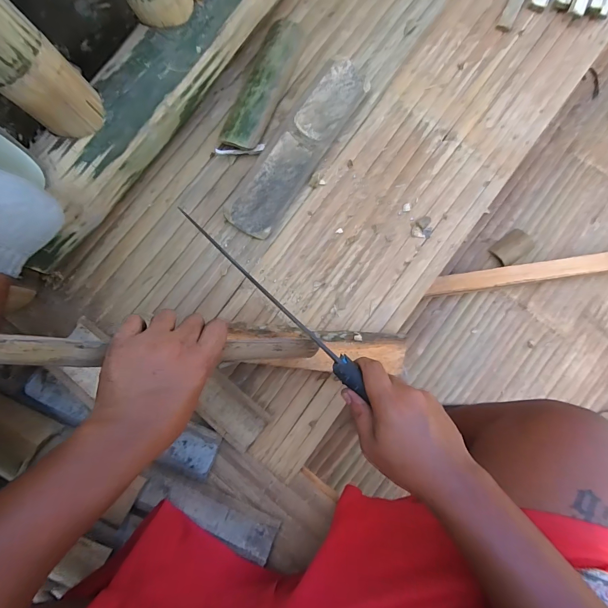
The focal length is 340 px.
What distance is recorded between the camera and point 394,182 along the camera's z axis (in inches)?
19.62

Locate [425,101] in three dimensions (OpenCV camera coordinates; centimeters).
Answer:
(18.2, -30.3, 50.9)

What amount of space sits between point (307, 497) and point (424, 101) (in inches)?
23.13

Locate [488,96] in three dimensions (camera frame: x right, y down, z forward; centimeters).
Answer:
(27.6, -31.1, 50.9)

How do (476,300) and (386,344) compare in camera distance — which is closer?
(386,344)

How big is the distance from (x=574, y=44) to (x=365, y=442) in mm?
659

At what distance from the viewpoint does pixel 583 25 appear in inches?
20.23

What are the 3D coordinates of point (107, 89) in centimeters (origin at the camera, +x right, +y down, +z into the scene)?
(-23.4, -25.6, 40.4)

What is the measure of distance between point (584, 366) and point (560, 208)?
43.4 centimetres

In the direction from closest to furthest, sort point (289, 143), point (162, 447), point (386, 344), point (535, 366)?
point (162, 447) < point (386, 344) < point (289, 143) < point (535, 366)

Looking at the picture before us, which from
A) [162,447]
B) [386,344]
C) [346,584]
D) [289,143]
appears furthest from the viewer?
[289,143]

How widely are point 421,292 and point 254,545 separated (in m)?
0.391

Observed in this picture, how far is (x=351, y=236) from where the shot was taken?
19.29 inches

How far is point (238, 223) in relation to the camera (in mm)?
490

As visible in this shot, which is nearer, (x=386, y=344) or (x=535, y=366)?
(x=386, y=344)

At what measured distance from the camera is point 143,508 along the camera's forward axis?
1.401 feet

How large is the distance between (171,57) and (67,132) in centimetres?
15.8

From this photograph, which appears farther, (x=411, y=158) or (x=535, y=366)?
(x=535, y=366)

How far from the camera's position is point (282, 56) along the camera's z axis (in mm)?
505

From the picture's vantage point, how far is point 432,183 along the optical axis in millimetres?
497

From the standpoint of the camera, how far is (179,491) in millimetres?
431

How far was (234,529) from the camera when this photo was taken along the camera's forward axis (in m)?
0.422

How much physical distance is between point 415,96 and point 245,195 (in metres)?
0.299
